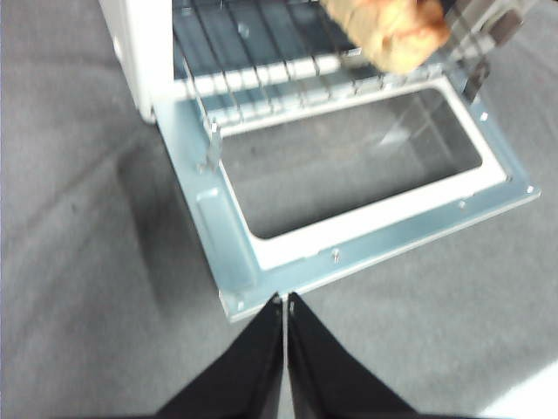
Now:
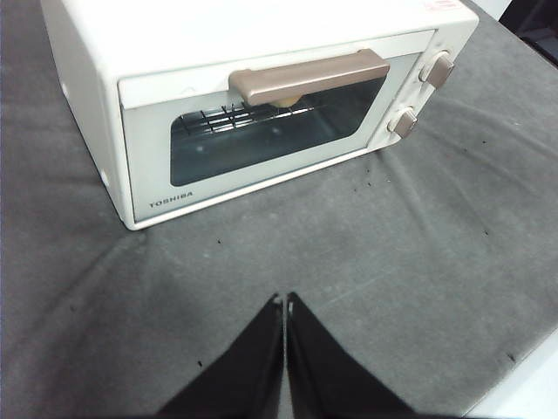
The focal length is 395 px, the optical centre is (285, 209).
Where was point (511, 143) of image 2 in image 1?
out of view
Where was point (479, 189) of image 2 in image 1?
out of view
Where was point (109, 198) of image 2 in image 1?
[124, 79]
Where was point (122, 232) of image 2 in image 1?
[137, 124]
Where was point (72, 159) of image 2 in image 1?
[85, 27]
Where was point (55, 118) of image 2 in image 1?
out of view
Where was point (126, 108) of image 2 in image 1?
out of view
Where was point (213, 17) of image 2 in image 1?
out of view
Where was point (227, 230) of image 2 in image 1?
[264, 139]
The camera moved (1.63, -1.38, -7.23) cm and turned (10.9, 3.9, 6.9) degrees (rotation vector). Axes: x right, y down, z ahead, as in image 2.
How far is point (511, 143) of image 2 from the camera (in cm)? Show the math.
Same point in image 1: out of view, so can't triangulate
Depth ≈ 64.6 cm
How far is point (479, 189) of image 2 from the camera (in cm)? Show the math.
Same point in image 1: out of view, so can't triangulate
Depth ≈ 56.1 cm
